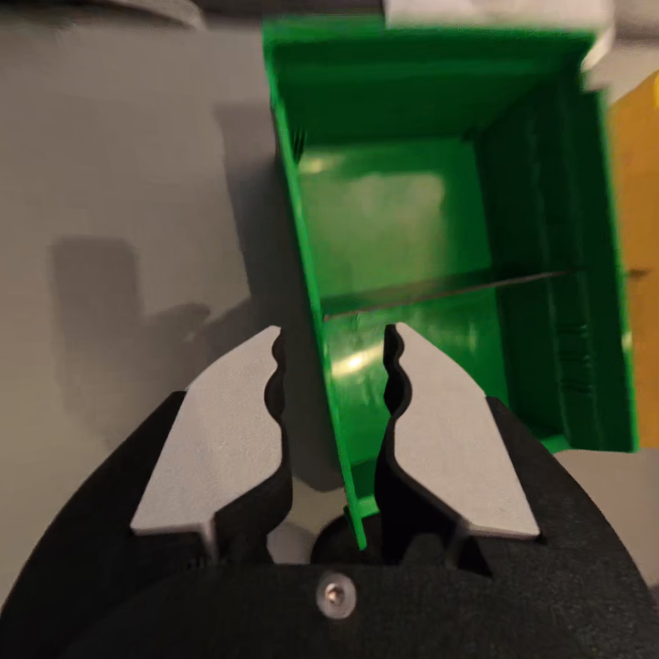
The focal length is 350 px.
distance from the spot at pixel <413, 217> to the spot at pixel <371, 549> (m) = 0.286
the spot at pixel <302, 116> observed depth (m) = 0.243
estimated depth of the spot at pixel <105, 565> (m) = 0.054
